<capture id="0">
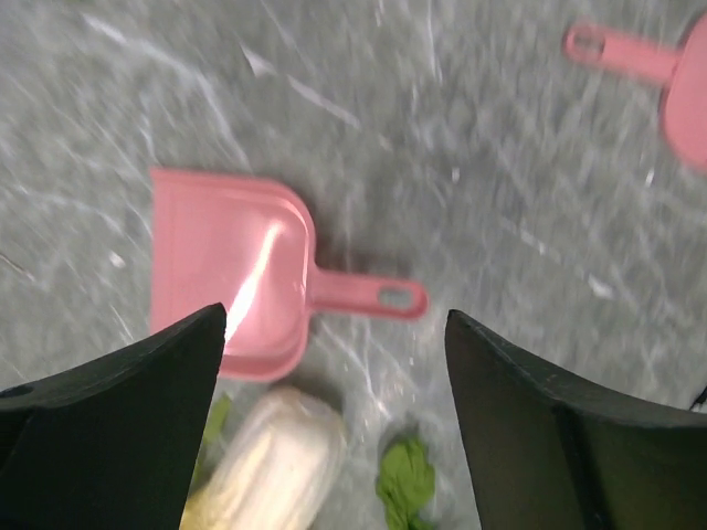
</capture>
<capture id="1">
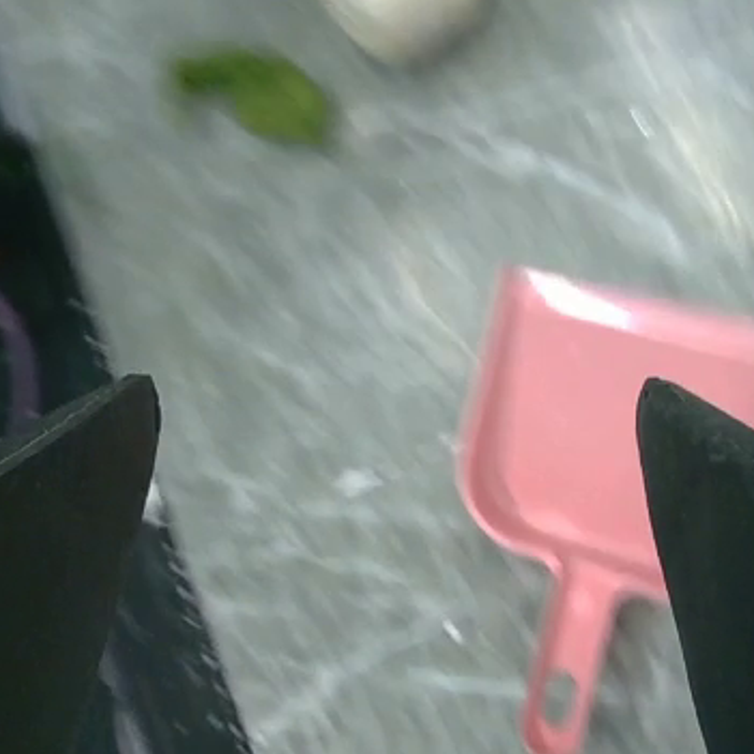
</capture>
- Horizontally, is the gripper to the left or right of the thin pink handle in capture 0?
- left
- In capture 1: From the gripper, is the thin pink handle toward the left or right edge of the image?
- right
